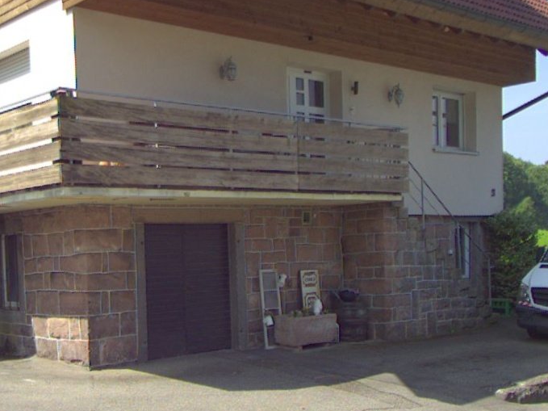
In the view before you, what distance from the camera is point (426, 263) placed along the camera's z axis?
15766mm

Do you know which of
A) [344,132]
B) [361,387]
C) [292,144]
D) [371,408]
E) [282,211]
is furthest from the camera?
[282,211]

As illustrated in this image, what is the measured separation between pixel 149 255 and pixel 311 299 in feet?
10.7

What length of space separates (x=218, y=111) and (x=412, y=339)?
5529 mm

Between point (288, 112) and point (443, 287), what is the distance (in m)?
5.65

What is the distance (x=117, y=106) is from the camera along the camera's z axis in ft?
32.2

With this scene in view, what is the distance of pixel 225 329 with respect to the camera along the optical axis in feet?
43.0

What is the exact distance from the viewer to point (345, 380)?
10697 mm

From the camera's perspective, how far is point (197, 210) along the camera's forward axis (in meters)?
12.5

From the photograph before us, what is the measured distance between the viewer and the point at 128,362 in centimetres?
1095

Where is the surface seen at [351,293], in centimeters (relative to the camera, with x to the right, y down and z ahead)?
(134, 153, 1474)

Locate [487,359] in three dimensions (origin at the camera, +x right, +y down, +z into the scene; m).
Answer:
(3.12, 2.23, 12.59)

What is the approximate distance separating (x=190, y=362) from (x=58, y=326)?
1.98 metres

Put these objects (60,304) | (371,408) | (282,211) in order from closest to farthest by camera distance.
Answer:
(371,408) < (60,304) < (282,211)

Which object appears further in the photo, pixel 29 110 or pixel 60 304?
pixel 60 304

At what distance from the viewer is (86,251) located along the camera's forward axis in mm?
10887

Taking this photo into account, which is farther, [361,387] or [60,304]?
[60,304]

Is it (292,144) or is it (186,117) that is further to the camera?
(292,144)

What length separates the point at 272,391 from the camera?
9638mm

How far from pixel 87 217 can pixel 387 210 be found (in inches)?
239

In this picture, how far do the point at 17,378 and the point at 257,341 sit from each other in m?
4.85

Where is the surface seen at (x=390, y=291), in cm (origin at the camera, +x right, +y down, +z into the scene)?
(202, 151, 1485)

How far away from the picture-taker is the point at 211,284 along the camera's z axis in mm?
12956
